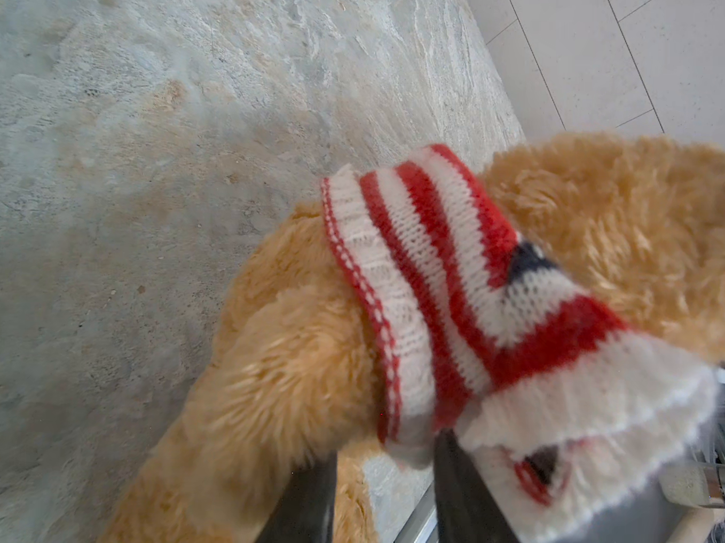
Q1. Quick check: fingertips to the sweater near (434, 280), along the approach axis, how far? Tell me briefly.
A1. 11 millimeters from the fingertips.

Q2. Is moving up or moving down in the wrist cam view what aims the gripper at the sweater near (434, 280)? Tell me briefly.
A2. Up, in its own frame.

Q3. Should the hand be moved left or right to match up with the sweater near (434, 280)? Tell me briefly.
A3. Looks like right.

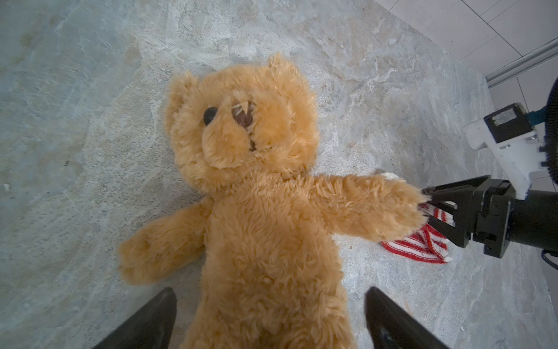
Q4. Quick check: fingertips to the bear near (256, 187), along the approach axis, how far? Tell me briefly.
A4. 60 millimeters from the fingertips.

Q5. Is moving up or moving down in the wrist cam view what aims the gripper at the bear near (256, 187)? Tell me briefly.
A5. Up, in its own frame.

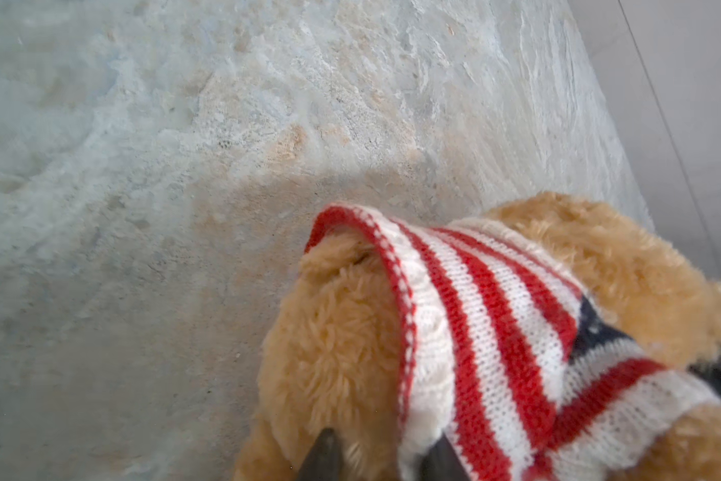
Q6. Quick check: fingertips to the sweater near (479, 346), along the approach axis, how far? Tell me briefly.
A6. 5 millimeters from the fingertips.

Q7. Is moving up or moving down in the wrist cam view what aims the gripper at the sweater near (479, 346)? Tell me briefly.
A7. Up, in its own frame.

